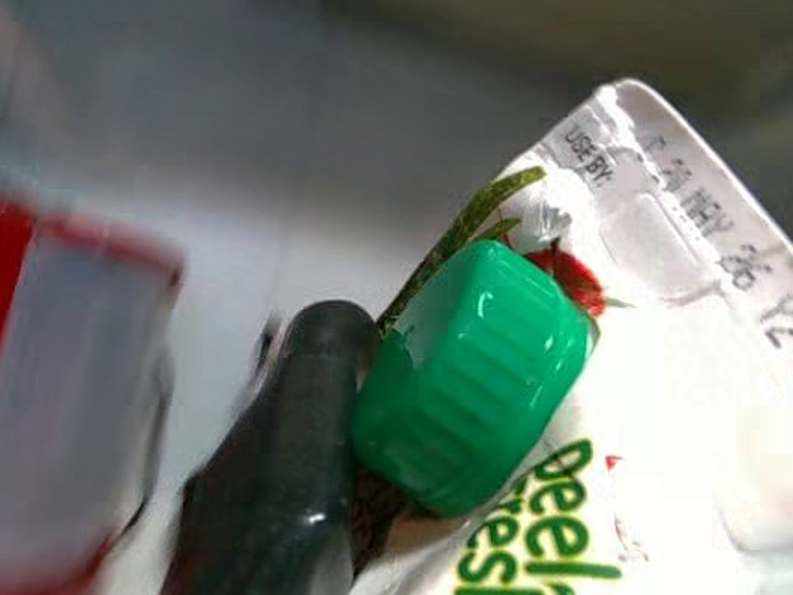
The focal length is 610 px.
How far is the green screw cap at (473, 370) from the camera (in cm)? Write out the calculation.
Actual size: about 2.8 cm
Endpoints: (393, 482), (543, 273)
Size in the image = sqrt((543 - 393)^2 + (482 - 273)^2) = 257 px
Depth = focal length * actual size / size in the image = 610 * 2.8 / 257 = 6.6 cm
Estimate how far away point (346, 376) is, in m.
0.072
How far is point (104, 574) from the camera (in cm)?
42.8
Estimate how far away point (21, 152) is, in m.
0.548
